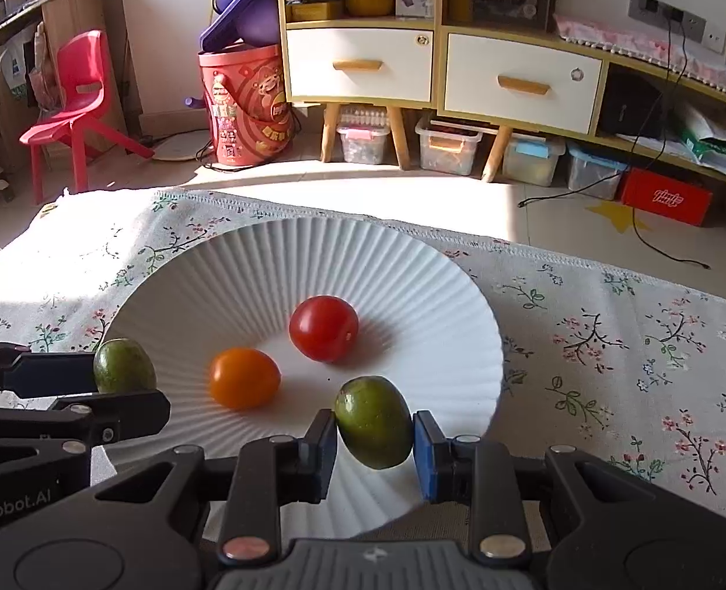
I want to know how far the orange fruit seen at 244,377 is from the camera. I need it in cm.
Roughly 20.7 centimetres
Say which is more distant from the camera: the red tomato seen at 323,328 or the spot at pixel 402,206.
The spot at pixel 402,206
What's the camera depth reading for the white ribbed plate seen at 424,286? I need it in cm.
Roughly 25.1 centimetres
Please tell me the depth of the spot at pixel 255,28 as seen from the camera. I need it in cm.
Roughly 98.5 centimetres
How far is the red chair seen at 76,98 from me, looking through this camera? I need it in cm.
Roughly 114.7 centimetres
